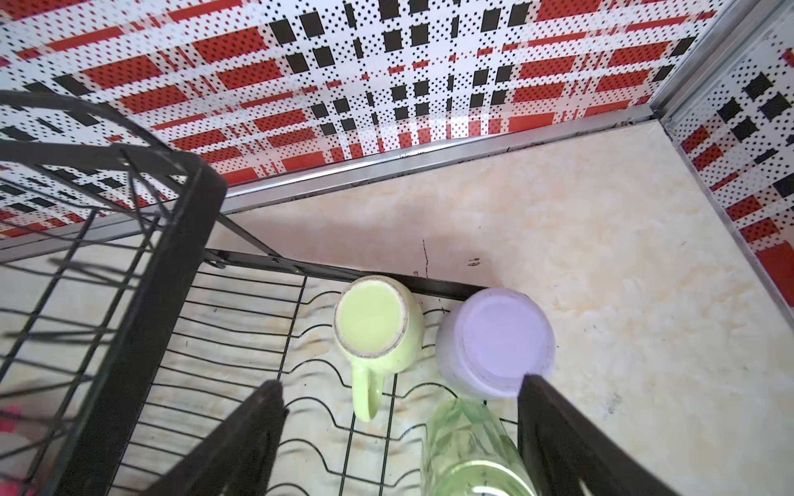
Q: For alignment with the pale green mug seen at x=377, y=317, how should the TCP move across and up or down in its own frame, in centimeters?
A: left by 1.9 cm and down by 5.7 cm
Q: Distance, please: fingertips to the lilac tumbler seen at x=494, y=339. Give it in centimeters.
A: roughly 10.4 cm
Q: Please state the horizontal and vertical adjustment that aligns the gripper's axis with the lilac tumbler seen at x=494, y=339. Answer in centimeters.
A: right by 6.0 cm and down by 4.3 cm
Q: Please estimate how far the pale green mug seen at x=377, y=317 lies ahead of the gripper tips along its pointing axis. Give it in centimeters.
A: roughly 10.8 cm
